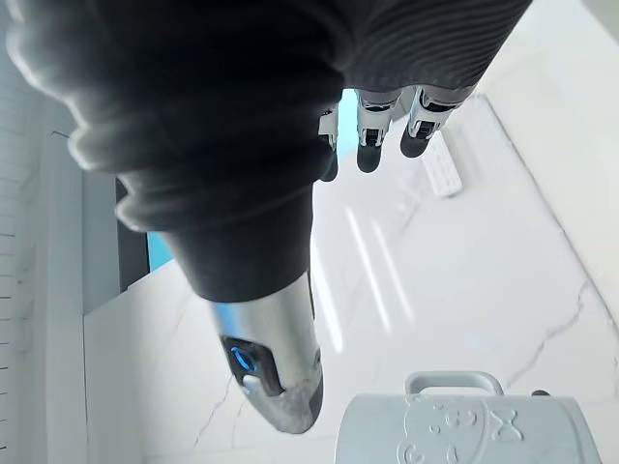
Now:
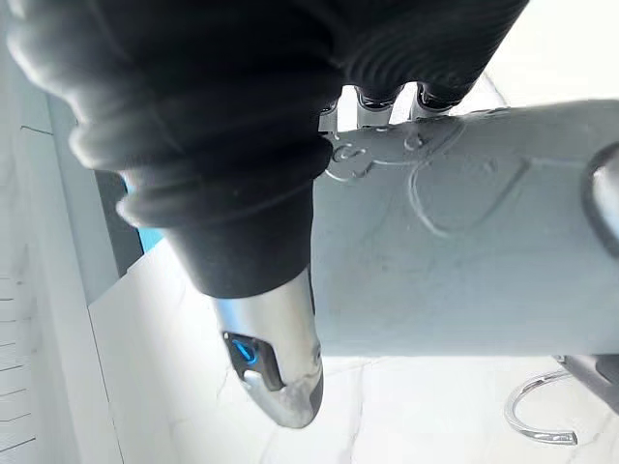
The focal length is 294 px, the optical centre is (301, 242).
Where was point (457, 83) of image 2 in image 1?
on the gripper
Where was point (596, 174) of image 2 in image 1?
out of view
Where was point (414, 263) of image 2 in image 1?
out of view
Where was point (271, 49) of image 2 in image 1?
on the gripper
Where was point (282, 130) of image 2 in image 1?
on the gripper
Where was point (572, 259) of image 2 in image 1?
out of view
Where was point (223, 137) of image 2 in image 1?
on the gripper
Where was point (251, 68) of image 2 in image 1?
on the gripper
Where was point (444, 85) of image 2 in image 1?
on the gripper
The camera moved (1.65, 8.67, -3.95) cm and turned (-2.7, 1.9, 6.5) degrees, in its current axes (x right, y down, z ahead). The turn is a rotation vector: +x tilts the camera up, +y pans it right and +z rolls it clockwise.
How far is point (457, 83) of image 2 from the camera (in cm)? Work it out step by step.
In image 1: it moves with the camera, so can't triangulate
Estimated depth ~ 9.5 cm
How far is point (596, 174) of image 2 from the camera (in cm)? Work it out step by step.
In image 1: out of view, so can't triangulate
Estimated depth ~ 8.2 cm
